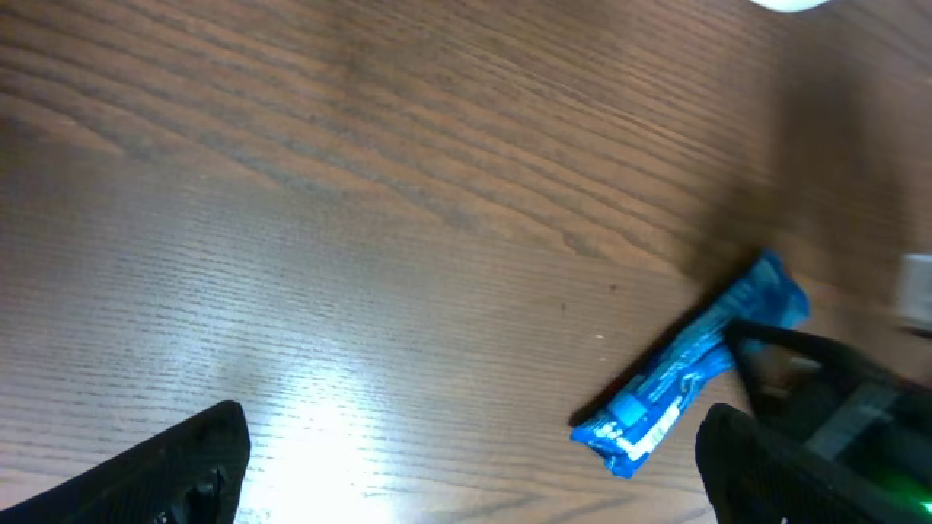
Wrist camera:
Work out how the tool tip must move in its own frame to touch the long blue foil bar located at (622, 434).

right 10.7 cm / down 18.0 cm / forward 17.2 cm

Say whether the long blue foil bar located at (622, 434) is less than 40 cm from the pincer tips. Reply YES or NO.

YES

